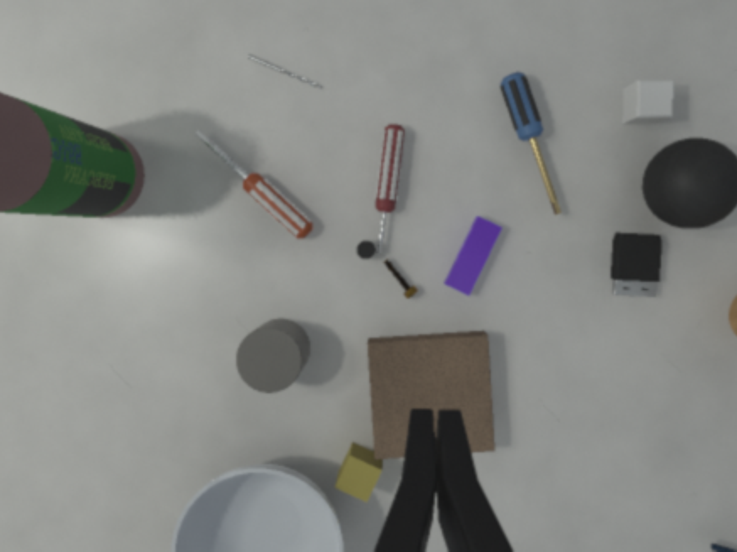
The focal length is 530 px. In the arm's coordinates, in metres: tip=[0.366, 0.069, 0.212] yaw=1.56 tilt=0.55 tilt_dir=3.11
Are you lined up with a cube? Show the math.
Cube: pixel (360, 471)
Spot straight below the gripper: (404, 294)
Offset right in the picture ≈ -0.031 m
Offset up in the picture ≈ -0.132 m
Picture right, in the arm's axes = (cos(yaw), sin(yaw)) = (cos(1.56), sin(1.56)) = (0.011, 1.000)
Picture up, in the arm's axes = (-sin(yaw), cos(yaw)) = (-1.000, 0.011)
Move = offset right × picture right + offset up × picture up = -0.031 × (0.011, 1.000) + (-0.132) × (-1.000, 0.011) = (0.132, -0.032) m
Goal = tip + move = (0.366, 0.069) + (0.132, -0.032) = (0.498, 0.037) m
Length of the move = √(0.132² + (-0.032)²) = 0.136 m
Lined up (within 0.02 m)? 0.136 ≥ 0.02, so no
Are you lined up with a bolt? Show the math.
Bolt: pixel (402, 281)
Spot straight below the gripper: (404, 294)
Offset right in the picture ≈ -0.002 m
Offset up in the picture ≈ 0.010 m
Picture right, in the arm's axes = (cos(yaw), sin(yaw)) = (cos(1.56), sin(1.56)) = (0.011, 1.000)
Picture up, in the arm's axes = (-sin(yaw), cos(yaw)) = (-1.000, 0.011)
Move = offset right × picture right + offset up × picture up = -0.002 × (0.011, 1.000) + 0.010 × (-1.000, 0.011) = (-0.010, -0.002) m
Goal = tip + move = (0.366, 0.069) + (-0.010, -0.002) = (0.356, 0.067) m
Length of the move = √((-0.010)² + (-0.002)²) = 0.010 m
Lined up (within 0.02 m)? 0.010 < 0.02, so yes
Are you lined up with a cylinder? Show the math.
Cylinder: pixel (274, 355)
Spot straight below the gripper: (404, 294)
Offset right in the picture ≈ -0.094 m
Offset up in the picture ≈ -0.042 m
Picture right, in the arm's axes = (cos(yaw), sin(yaw)) = (cos(1.56), sin(1.56)) = (0.011, 1.000)
Picture up, in the arm's axes = (-sin(yaw), cos(yaw)) = (-1.000, 0.011)
Move = offset right × picture right + offset up × picture up = -0.094 × (0.011, 1.000) + (-0.042) × (-1.000, 0.011) = (0.041, -0.094) m
Goal = tip + move = (0.366, 0.069) + (0.041, -0.094) = (0.407, -0.025) m
Length of the move = √(0.041² + (-0.094)²) = 0.103 m
Lined up (within 0.02 m)? 0.103 ≥ 0.02, so no
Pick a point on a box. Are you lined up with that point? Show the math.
Box: pixel (429, 384)
Spot straight below the gripper: (404, 294)
Offset right in the picture ≈ 0.020 m
Offset up in the picture ≈ -0.067 m
Picture right, in the arm's axes = (cos(yaw), sin(yaw)) = (cos(1.56), sin(1.56)) = (0.011, 1.000)
Picture up, in the arm's axes = (-sin(yaw), cos(yaw)) = (-1.000, 0.011)
Move = offset right × picture right + offset up × picture up = 0.020 × (0.011, 1.000) + (-0.067) × (-1.000, 0.011) = (0.067, 0.019) m
Goal = tip + move = (0.366, 0.069) + (0.067, 0.019) = (0.433, 0.088) m
Length of the move = √(0.067² + 0.019²) = 0.070 m
Lined up (within 0.02 m)? 0.070 ≥ 0.02, so no
